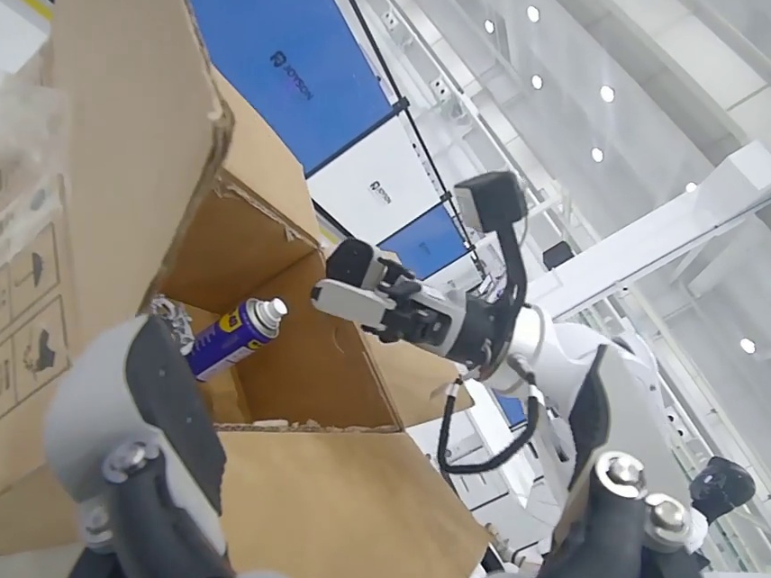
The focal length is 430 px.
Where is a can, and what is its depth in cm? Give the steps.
Location: (238, 334)
Edges: (223, 315), (250, 355)
Size in the image = sqrt((250 - 223)^2 + (355 - 315)^2) = 48 px
Real size: about 4.5 cm
Depth = focal length * real size / size in the image = 430 * 4.5 / 48 = 40.3 cm
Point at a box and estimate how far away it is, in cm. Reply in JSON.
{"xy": [22, 322], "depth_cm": 17.1}
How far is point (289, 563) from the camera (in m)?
0.17
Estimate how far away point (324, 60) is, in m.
2.58
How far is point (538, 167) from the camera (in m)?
6.26
